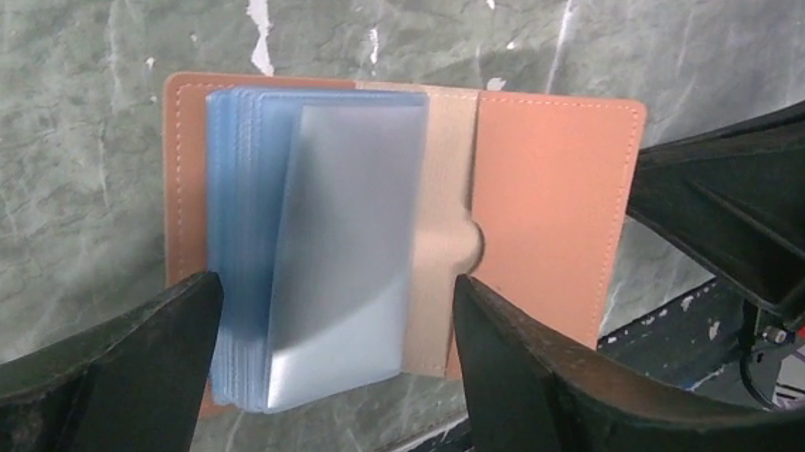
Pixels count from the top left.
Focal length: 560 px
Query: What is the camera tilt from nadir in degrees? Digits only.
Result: 37
